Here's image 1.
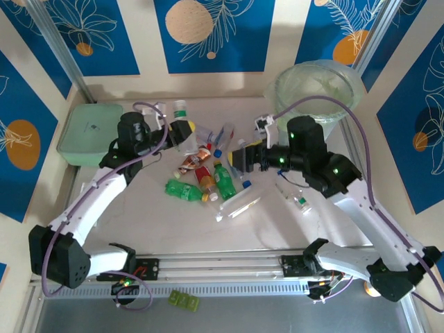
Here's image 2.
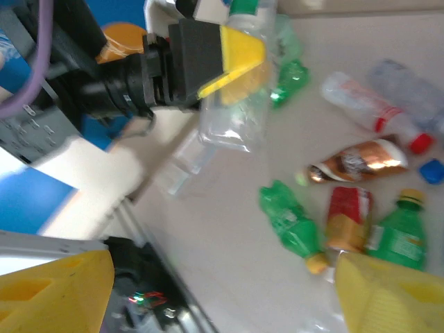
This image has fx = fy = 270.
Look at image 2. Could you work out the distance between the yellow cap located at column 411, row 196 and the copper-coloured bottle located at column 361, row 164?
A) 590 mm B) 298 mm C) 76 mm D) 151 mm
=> C
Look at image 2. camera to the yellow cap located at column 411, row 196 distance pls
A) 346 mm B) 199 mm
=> A
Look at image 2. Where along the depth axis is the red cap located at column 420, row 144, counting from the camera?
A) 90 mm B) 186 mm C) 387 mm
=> C
